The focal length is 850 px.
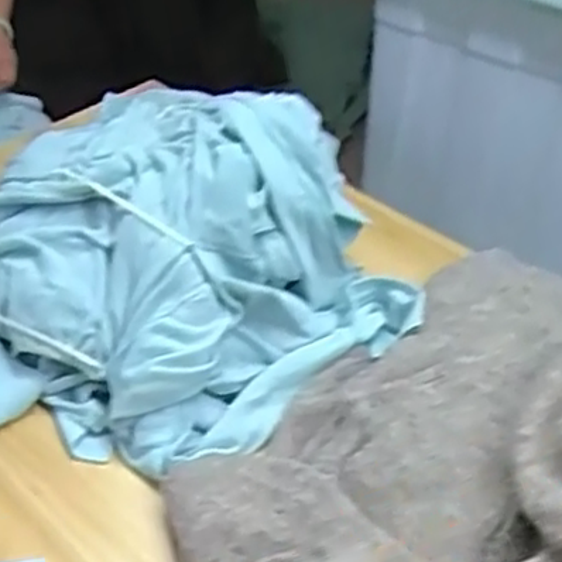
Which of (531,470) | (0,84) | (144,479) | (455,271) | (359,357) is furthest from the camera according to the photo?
(0,84)

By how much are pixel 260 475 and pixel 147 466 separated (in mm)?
111

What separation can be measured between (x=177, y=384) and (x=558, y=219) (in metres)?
0.953

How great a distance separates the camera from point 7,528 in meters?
0.744

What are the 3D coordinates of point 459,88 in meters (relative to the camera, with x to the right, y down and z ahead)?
(0.279, -0.302, 1.487)

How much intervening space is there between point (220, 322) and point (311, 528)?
0.776ft

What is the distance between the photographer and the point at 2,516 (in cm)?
74.3

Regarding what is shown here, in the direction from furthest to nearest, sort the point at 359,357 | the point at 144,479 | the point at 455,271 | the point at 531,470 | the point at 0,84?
the point at 0,84 > the point at 455,271 > the point at 359,357 > the point at 144,479 > the point at 531,470

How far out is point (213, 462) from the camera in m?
0.736

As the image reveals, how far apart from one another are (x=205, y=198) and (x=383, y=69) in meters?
0.863

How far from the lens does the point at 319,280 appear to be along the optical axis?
883 millimetres

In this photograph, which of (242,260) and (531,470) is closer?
(531,470)

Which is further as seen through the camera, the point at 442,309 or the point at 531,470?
the point at 442,309

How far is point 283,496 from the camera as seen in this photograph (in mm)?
678

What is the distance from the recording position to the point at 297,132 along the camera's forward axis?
0.892 metres

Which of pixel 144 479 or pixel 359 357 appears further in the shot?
pixel 359 357

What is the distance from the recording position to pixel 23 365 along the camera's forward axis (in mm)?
815

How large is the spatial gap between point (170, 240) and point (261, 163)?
12.8 centimetres

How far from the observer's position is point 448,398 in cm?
76.5

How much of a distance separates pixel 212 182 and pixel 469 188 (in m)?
0.881

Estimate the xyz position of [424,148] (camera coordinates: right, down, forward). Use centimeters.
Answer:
(24.9, -22.9, 162.9)

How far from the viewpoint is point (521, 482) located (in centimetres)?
65.9

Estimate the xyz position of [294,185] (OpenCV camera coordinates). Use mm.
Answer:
(10, -90, 854)
